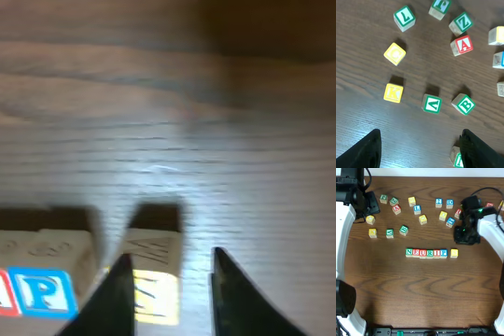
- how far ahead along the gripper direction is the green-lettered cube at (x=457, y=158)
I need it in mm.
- approx. 131mm
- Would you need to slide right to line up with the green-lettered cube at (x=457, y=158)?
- yes
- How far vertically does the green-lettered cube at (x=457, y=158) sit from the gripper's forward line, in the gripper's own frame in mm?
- down: 188mm
